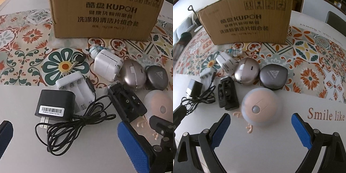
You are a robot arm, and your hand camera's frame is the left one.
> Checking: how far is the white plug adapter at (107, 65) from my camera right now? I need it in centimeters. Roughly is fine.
20cm
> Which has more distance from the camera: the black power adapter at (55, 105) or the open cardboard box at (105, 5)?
the open cardboard box
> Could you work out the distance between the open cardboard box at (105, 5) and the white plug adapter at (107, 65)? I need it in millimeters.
118mm
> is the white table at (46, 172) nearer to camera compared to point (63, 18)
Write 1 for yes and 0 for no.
1
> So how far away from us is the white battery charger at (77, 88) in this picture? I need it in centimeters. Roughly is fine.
21cm
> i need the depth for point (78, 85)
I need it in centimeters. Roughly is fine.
21cm
